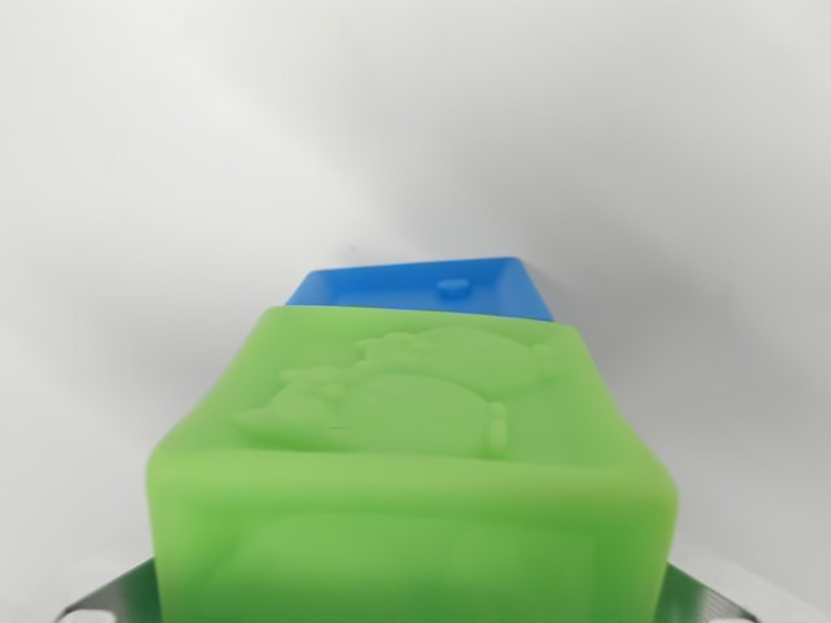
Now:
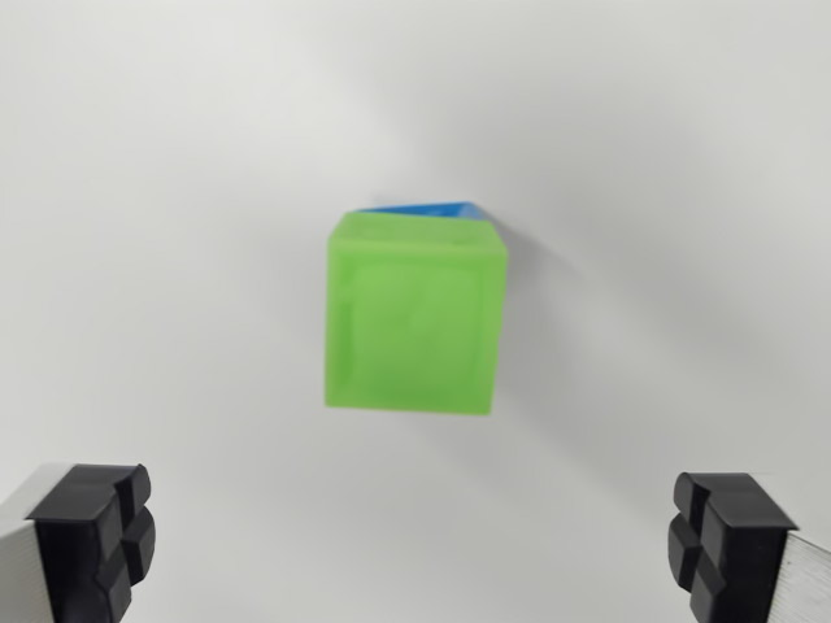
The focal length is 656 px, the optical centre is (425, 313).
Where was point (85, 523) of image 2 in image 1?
out of view
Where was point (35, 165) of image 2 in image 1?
out of view
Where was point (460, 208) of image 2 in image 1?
[500, 270]
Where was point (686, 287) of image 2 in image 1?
out of view
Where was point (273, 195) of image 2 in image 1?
[166, 247]
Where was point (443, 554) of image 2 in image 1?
out of view
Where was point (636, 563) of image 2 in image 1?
out of view
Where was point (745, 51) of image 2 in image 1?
out of view
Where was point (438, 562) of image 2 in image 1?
out of view
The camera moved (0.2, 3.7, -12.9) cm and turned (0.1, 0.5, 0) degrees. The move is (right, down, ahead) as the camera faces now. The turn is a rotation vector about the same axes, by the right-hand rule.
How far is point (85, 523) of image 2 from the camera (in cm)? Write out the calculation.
Same point in image 1: out of view, so can't triangulate
Depth ≈ 8.8 cm
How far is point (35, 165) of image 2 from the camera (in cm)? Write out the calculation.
Same point in image 1: out of view, so can't triangulate
Depth ≈ 29.1 cm
